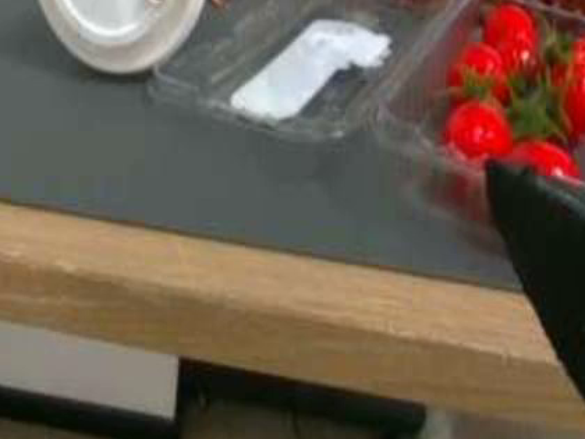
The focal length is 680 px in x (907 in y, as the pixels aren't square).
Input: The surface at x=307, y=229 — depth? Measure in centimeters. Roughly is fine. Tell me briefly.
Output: Somewhere near 26cm.
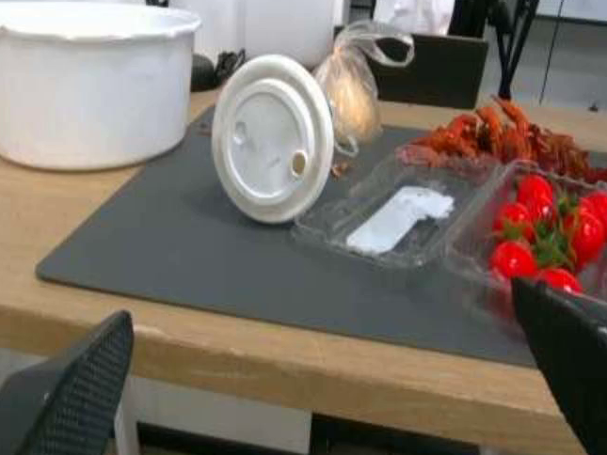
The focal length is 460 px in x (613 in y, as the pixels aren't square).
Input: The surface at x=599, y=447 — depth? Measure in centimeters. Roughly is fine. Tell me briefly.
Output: Somewhere near 9cm.
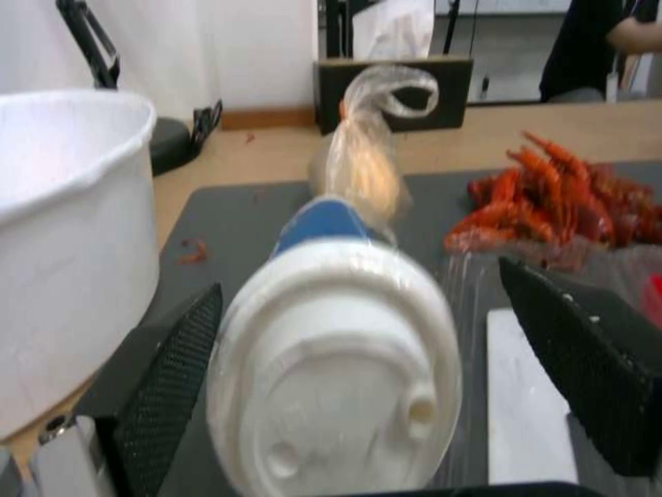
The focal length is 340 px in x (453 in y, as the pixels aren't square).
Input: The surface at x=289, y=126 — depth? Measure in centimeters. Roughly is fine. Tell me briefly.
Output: Somewhere near 55cm.
